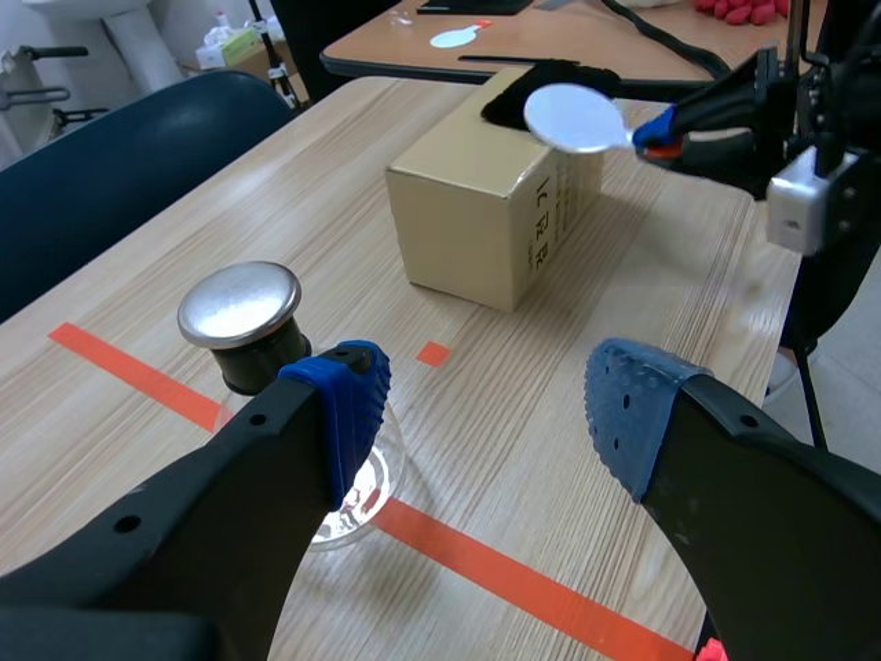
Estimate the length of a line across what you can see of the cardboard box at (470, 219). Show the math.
Actual size ≈ 14.7 cm
Endpoints: (408, 277), (548, 147)
Apparent size = sqrt((548 - 408)^2 + (277 - 147)^2) = 191 px
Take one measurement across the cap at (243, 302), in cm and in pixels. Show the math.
Actual size ≈ 4.8 cm
Endpoints: (182, 333), (295, 277)
Apparent size = sqrt((295 - 182)^2 + (333 - 277)^2) = 126 px
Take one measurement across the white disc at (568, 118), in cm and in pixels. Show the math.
Actual size ≈ 7.0 cm
Endpoints: (525, 118), (622, 118)
Apparent size = 622 - 525 = 97 px
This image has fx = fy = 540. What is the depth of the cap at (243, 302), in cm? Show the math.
Depth = focal length * actual size / apparent size = 540 * 4.8 / 126 = 20.6 cm
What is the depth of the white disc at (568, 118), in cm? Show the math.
Depth = focal length * actual size / apparent size = 540 * 7.0 / 97 = 39.0 cm
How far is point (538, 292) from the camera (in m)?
0.417
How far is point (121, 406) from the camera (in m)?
0.398
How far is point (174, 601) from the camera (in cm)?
6.8
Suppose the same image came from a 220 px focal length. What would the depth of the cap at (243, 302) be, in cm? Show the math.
Depth = focal length * actual size / apparent size = 220 * 4.8 / 126 = 8.4 cm
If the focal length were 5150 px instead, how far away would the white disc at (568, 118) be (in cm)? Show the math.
Depth = focal length * actual size / apparent size = 5150 * 7.0 / 97 = 371.6 cm
